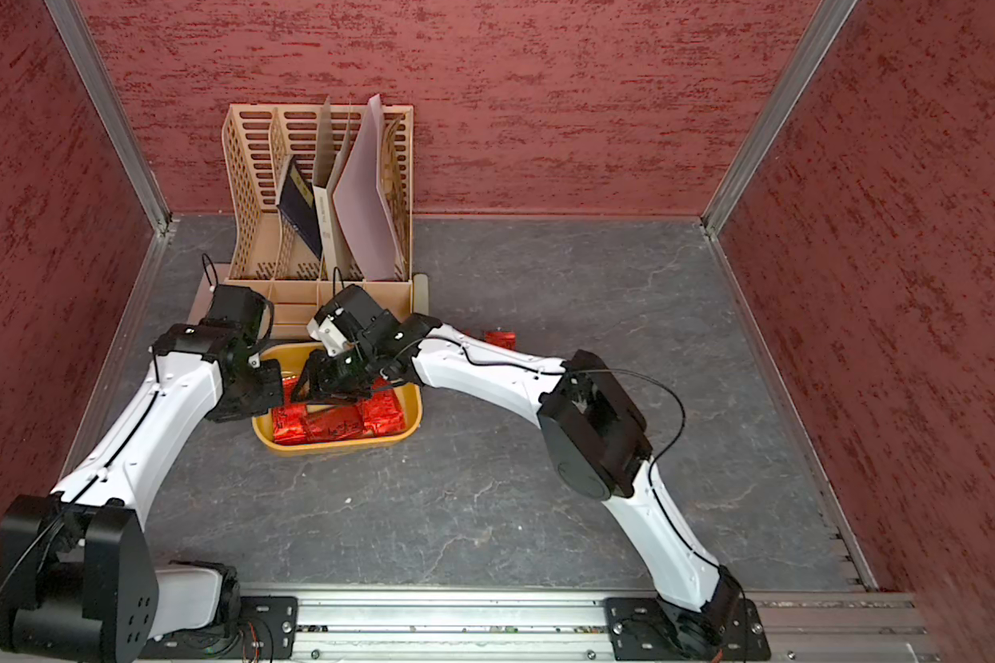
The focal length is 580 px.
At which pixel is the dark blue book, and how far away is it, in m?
(297, 200), 1.015 m
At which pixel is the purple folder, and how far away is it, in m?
(362, 199), 0.965 m
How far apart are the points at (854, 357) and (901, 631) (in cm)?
36.6
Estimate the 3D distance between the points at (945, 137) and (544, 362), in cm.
61.6
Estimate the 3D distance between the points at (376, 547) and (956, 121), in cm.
93.6
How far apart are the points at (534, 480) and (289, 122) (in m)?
0.74
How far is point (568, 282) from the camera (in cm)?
112.9
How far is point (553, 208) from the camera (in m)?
1.26
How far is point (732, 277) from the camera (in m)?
1.20
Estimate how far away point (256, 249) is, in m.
1.17
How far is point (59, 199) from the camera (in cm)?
92.8
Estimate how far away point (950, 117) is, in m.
0.73
